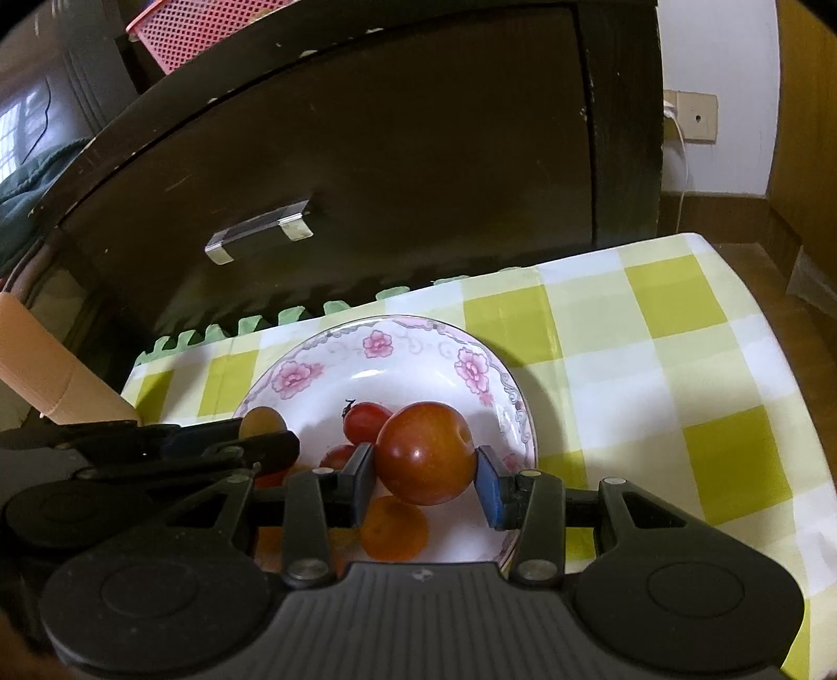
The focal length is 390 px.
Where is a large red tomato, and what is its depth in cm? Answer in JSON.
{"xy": [425, 459], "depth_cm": 12.9}
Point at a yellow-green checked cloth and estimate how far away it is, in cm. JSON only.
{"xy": [652, 374], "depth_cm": 19.3}
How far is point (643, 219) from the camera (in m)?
0.221
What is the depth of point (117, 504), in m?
0.080
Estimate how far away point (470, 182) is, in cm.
22.2
